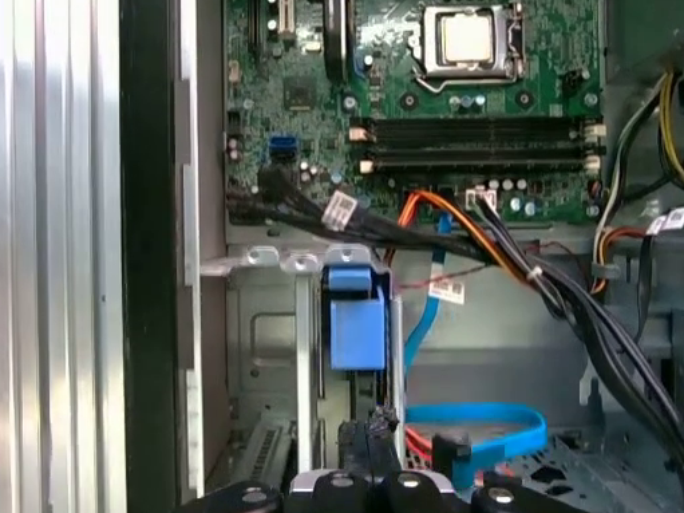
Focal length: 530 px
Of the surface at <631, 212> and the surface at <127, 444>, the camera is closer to the surface at <127, 444>.
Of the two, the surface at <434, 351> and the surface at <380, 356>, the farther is the surface at <434, 351>.
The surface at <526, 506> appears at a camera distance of twelve centimetres.
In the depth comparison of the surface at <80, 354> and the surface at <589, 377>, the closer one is the surface at <589, 377>.
